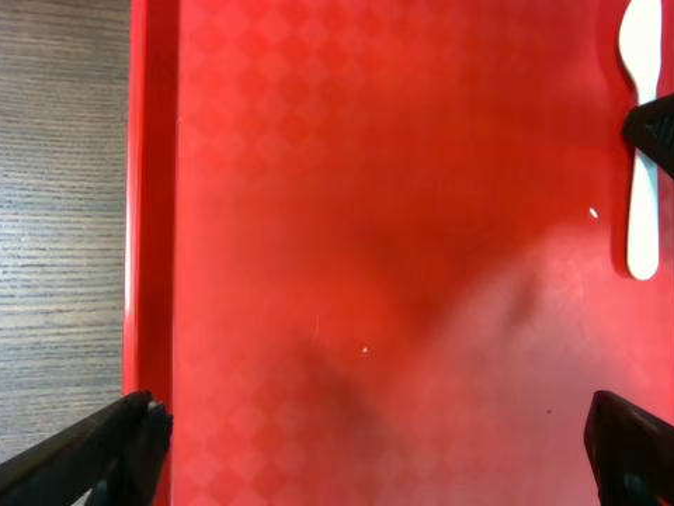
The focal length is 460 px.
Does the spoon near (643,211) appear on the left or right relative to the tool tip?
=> The spoon near (643,211)? right.
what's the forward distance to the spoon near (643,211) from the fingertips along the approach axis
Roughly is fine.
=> Roughly 16 centimetres.
